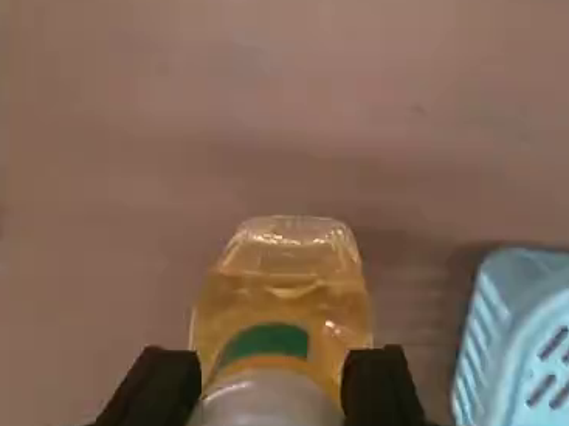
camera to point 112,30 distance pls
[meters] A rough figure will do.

Approximately 0.48 meters

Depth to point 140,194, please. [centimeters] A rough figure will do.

Approximately 52 centimeters

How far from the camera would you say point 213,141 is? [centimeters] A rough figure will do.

Approximately 50 centimeters

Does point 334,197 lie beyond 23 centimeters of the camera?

Yes

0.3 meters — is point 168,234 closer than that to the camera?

No

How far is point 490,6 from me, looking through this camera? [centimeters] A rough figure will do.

Approximately 47 centimeters

